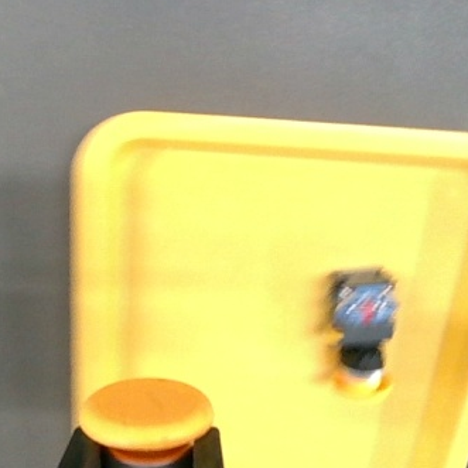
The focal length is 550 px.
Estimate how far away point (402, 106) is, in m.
0.31
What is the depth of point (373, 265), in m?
0.35
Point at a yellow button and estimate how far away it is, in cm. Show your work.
Pixel: (146, 420)
Endpoints: (80, 410), (213, 422)
Size in the image = √((213 - 80)² + (422 - 410)²) = 134 px
Actual size ≈ 3.7 cm
Depth = focal length × actual size / size in the image = 550 × 3.7 / 134 = 15.2 cm
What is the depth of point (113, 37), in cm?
30.4
